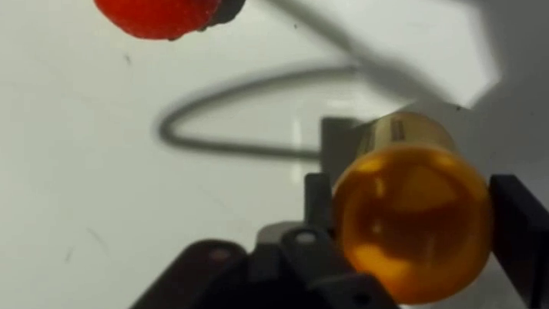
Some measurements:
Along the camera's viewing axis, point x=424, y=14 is 0.196 m out.
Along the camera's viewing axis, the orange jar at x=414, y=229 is 0.159 m out.
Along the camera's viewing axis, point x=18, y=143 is 0.244 m out.
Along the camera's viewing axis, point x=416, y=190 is 0.158 m out.
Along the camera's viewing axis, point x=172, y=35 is 0.182 m out.
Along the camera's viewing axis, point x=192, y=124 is 0.228 m out.
